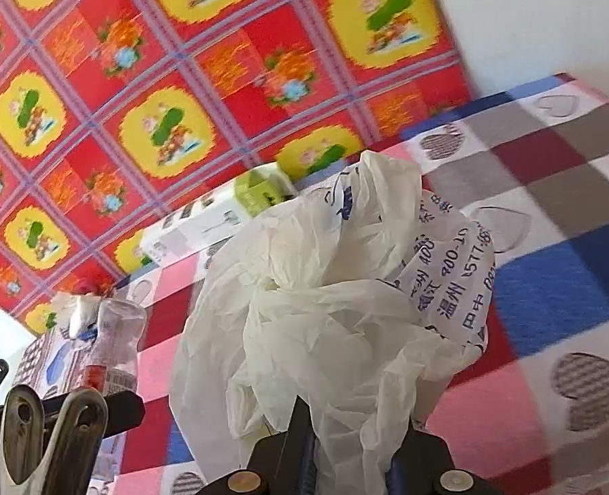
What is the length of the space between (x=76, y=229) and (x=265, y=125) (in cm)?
32.8

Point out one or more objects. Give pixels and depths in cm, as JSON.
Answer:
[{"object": "crumpled white plastic bag", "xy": [339, 313], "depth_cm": 11.2}]

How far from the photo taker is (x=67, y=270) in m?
0.619

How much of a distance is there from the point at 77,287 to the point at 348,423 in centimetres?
68.5

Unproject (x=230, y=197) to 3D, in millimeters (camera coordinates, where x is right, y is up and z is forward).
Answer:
(-89, 60, 493)

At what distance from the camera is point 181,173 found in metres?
0.531

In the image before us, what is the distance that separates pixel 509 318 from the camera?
9.79 inches

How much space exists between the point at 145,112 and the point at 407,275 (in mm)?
456

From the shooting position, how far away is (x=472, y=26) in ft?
1.362

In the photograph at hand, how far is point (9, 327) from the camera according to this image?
0.700 m

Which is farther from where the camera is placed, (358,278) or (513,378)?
(513,378)

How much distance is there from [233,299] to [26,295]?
691 mm

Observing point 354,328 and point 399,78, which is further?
point 399,78

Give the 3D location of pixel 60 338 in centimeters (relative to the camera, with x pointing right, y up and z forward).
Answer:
(-43.6, -14.5, 63.9)

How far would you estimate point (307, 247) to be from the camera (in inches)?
5.47

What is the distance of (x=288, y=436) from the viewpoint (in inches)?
3.48

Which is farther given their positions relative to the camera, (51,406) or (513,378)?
(513,378)

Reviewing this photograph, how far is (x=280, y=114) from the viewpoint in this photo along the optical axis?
488mm
